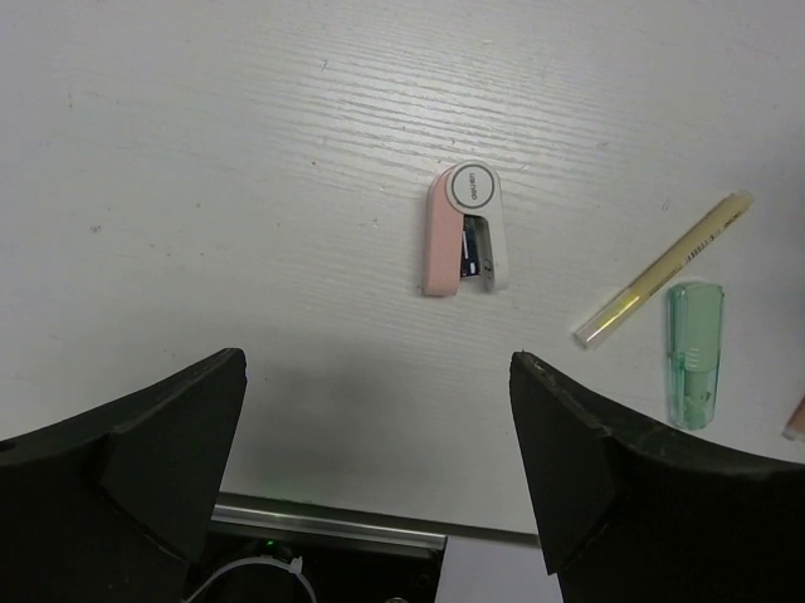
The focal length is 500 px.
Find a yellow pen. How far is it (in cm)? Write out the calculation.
Location: (736, 204)
Edge pixels: (581, 344), (749, 192)
Apparent size = √((749 − 581)² + (344 − 192)²) = 227 px
Real size ≈ 12.2 cm
Depth = focal length × real size / apparent size = 500 × 12.2 / 227 = 26.9 cm
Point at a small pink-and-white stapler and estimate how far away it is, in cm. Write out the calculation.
Location: (466, 239)
Edge pixels: (465, 161), (465, 275)
Apparent size = 275 − 161 = 114 px
Real size ≈ 5.5 cm
Depth = focal length × real size / apparent size = 500 × 5.5 / 114 = 24.1 cm
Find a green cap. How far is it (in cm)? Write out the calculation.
Location: (694, 302)
Edge pixels: (696, 283), (696, 429)
Apparent size = 429 − 283 = 146 px
Real size ≈ 8.4 cm
Depth = focal length × real size / apparent size = 500 × 8.4 / 146 = 28.8 cm
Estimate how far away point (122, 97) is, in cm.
24.3
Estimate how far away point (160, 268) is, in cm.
25.7
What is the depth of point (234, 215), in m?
0.26
